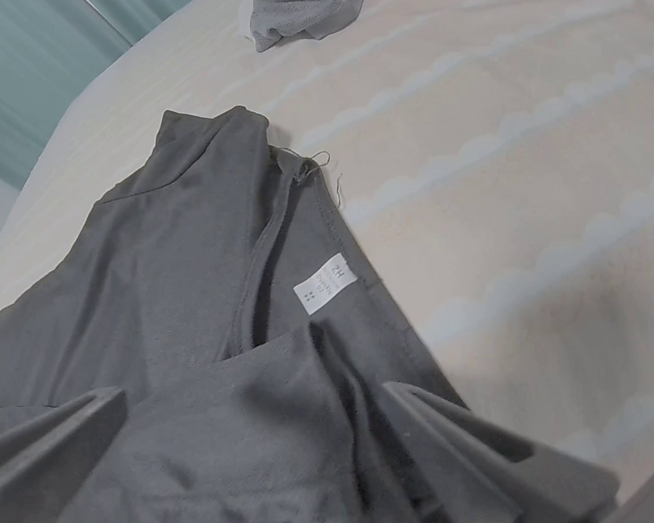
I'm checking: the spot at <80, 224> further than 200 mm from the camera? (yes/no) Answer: Yes.
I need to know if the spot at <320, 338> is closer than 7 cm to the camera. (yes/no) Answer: No.
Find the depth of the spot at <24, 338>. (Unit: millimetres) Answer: 252 mm.
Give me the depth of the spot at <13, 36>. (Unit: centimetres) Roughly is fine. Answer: 71 cm.
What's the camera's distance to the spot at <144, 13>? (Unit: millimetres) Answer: 944 mm.
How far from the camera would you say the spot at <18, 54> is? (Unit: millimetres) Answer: 801 mm.
